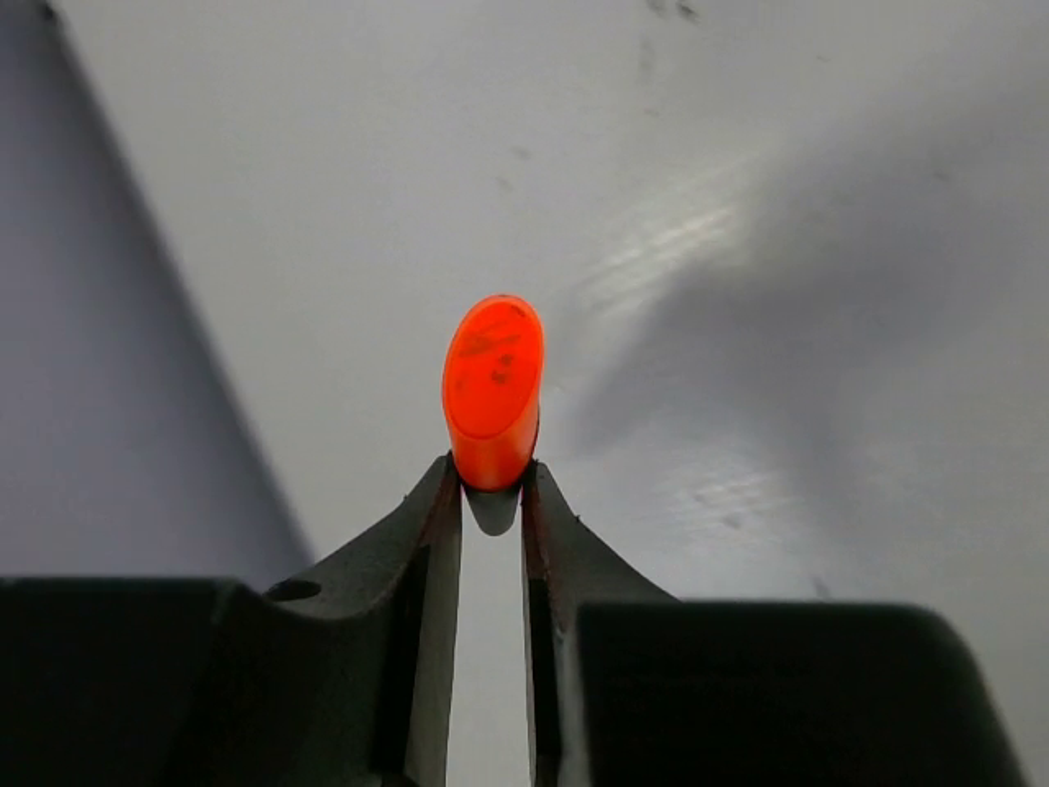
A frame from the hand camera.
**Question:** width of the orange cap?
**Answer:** Close to 16 millimeters.

